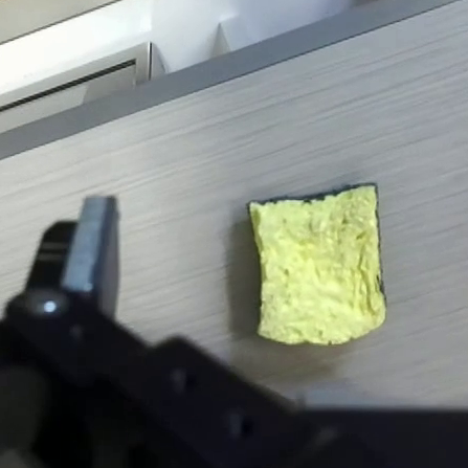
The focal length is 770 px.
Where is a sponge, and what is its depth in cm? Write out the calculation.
Location: (325, 305)
Edge pixels: (312, 198), (324, 344)
Size in pixels = √((324 − 312)² + (344 − 198)²) = 146 px
Actual size ≈ 6.4 cm
Depth = focal length × actual size ÷ size in pixels = 770 × 6.4 ÷ 146 = 33.8 cm
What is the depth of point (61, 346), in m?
0.11
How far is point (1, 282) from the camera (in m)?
0.34
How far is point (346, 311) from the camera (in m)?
0.32
